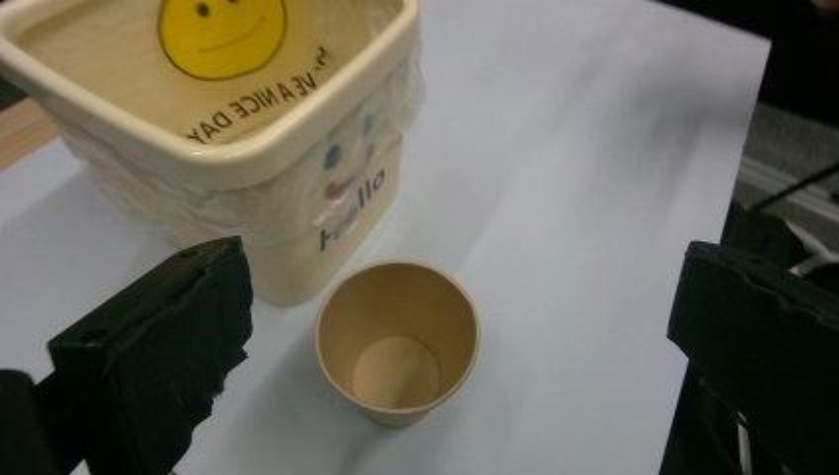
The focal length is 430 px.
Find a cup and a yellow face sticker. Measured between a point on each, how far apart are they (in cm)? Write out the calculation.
Cup: at (396, 337), depth ~ 27.5 cm
Yellow face sticker: at (222, 34), depth ~ 28.6 cm
Gap in the image plane ~ 23.2 cm
Depth gap = 28.6 - 27.5 = 1.1 cm
Distance = sqrt(gap in the image plane**2 + depth gap**2) = sqrt(23.2**2 + 1.1**2) = 23.2 cm
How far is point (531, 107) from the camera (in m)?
0.409
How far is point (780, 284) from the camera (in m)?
0.064
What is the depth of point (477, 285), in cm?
30.1
